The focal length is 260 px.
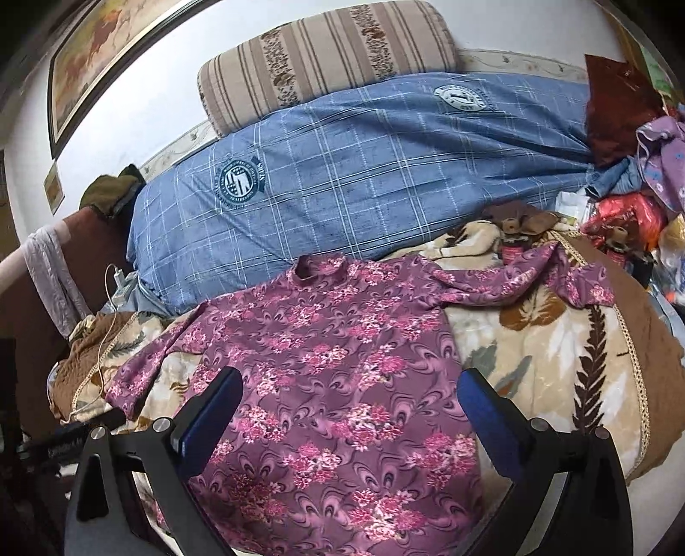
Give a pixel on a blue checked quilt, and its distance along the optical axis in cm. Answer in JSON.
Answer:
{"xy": [363, 171], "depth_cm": 50.9}

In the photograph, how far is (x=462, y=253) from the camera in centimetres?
45.5

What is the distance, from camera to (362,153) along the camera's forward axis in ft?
1.636

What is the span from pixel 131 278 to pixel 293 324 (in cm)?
70.2

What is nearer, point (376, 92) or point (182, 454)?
point (182, 454)

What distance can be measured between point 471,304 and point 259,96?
71.2 centimetres

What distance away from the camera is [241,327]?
0.454m

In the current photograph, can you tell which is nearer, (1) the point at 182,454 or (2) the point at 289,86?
(1) the point at 182,454

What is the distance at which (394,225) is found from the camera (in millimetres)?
517

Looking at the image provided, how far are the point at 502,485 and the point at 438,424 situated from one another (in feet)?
0.322

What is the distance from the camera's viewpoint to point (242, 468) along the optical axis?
0.243 metres

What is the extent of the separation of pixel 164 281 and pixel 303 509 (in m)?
0.725

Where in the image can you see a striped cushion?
(324, 55)

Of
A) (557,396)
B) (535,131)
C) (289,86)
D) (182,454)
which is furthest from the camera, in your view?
(289,86)

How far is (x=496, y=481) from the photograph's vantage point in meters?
0.171

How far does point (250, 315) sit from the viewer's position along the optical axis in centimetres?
48.3

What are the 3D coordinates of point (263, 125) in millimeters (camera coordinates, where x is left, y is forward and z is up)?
(205, 531, 410)

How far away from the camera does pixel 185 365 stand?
440mm

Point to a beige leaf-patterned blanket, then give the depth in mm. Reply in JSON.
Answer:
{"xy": [534, 342], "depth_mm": 258}

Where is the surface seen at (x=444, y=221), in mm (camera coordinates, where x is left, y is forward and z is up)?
(-194, 489, 142)
